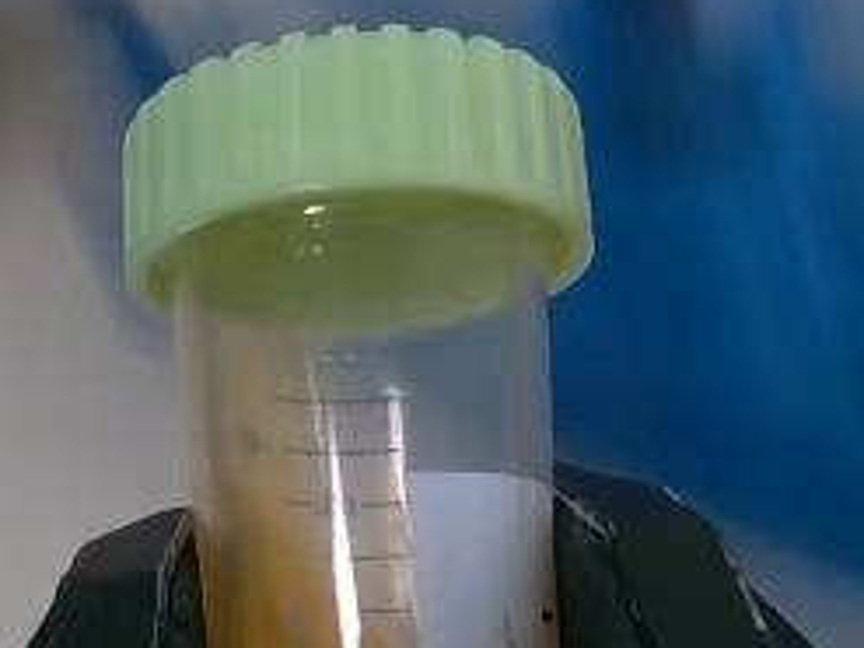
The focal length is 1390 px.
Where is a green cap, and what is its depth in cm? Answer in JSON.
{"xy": [428, 113], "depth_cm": 8.8}
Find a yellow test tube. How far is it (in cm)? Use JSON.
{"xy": [358, 208], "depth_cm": 8.9}
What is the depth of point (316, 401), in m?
0.09
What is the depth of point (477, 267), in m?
0.09
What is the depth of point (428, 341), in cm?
9.2
